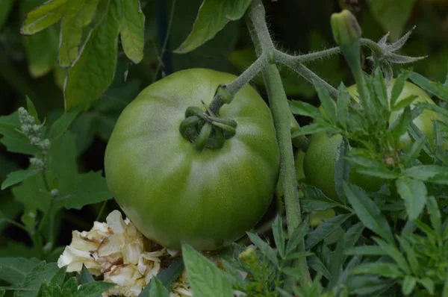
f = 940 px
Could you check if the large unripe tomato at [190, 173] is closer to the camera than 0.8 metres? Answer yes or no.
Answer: yes
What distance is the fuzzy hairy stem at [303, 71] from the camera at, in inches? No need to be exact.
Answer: 21 inches
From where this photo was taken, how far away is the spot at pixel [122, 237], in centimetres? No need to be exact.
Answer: 54 centimetres
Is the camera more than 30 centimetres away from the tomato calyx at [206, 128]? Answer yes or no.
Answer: yes
